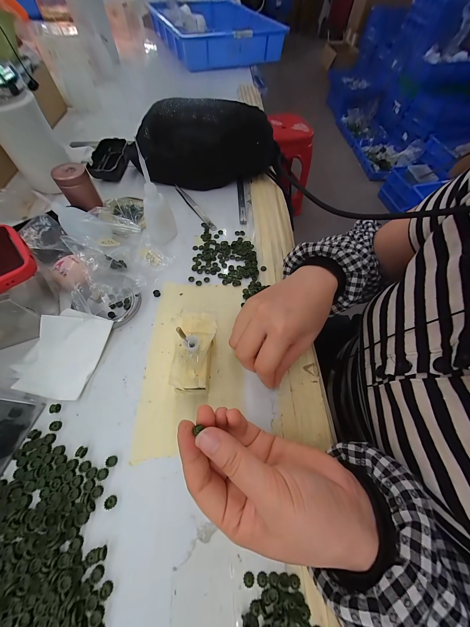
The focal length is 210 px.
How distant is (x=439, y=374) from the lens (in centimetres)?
17.0

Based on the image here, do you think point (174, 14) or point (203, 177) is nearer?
point (203, 177)

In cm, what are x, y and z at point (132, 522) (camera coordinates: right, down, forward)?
(-8.6, 17.4, 17.8)

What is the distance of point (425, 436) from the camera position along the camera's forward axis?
0.548ft

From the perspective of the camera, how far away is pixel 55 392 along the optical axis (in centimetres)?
21.4

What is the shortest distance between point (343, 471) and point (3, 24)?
2.561 ft

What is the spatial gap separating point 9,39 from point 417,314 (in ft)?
2.465

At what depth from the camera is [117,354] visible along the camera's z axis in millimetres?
242

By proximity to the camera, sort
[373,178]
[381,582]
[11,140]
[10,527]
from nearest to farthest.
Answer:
[381,582], [10,527], [11,140], [373,178]

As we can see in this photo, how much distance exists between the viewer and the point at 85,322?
0.240 metres

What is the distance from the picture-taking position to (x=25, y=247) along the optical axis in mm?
203

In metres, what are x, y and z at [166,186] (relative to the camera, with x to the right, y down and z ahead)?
(-0.130, -0.239, 0.396)

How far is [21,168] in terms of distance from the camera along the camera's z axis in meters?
0.336

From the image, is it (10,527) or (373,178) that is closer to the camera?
(10,527)

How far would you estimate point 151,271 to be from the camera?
11.54 inches

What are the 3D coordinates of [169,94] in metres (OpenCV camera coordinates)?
(-0.313, -1.044, 1.004)

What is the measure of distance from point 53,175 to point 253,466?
1.390 ft

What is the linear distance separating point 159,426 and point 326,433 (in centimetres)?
16.8

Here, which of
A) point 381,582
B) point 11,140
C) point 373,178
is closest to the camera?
point 381,582

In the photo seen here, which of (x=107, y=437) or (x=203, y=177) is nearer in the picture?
(x=107, y=437)

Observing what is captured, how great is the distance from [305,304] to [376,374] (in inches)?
4.40

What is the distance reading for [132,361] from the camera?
24.1 cm

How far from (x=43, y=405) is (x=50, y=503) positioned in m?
0.084
